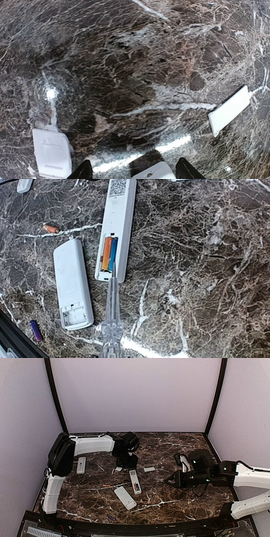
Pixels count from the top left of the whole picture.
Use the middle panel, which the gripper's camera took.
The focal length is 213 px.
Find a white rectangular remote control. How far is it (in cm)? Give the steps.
Position in the image: (116, 224)
Opposite edges: (102, 225), (131, 229)
Size in pixels = √((131 - 102)² + (229 - 225)²) = 29 px
Physical size ≈ 3.9 cm
Depth = focal length × physical size / size in pixels = 213 × 3.9 / 29 = 28.6 cm
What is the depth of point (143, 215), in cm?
26.9
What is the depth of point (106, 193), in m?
0.314
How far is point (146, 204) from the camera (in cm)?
26.9
